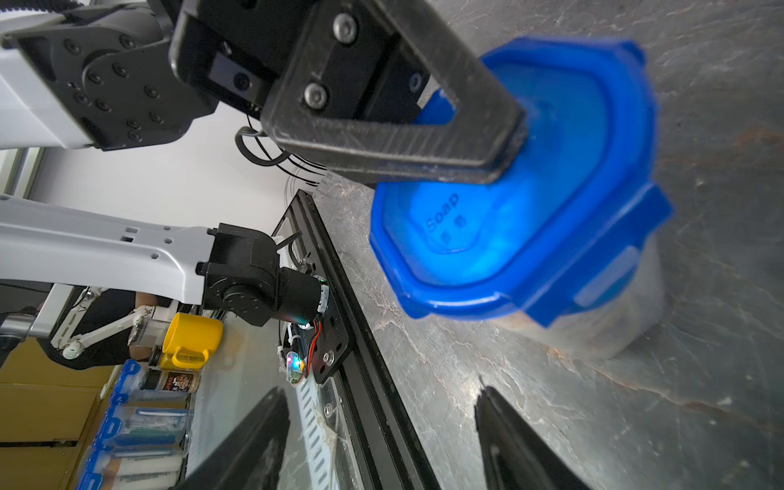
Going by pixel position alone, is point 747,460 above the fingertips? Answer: no
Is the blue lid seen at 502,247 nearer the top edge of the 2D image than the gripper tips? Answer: yes
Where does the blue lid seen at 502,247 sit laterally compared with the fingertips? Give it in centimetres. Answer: right by 2.9
